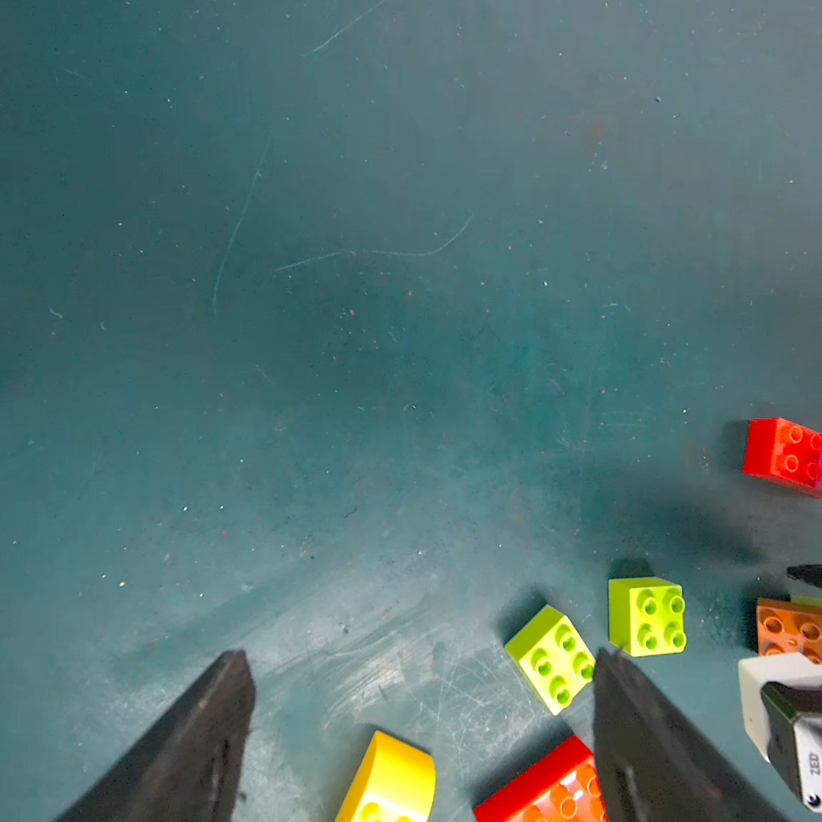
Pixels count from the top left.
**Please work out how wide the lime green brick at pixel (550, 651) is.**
It's about 32 millimetres across.

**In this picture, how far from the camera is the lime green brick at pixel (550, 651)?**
That's 234 millimetres.

